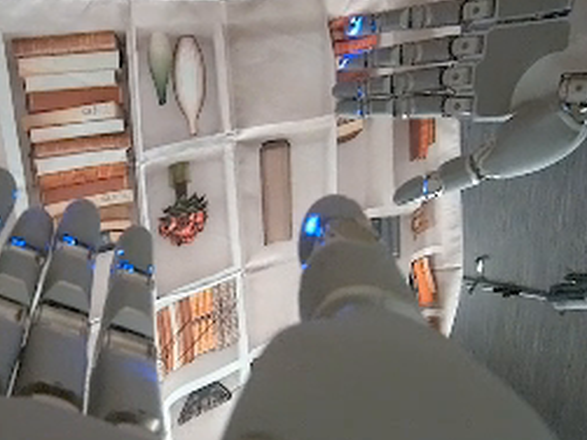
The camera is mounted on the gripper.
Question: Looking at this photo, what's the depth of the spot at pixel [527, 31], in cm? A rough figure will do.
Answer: Roughly 47 cm

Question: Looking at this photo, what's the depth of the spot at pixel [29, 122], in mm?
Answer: Roughly 566 mm

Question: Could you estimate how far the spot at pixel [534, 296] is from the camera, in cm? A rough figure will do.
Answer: Roughly 210 cm

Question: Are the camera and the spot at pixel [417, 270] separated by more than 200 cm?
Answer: No

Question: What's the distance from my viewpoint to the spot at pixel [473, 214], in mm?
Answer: Roughly 2210 mm

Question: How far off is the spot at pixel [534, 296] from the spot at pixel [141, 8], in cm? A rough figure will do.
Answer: Roughly 183 cm

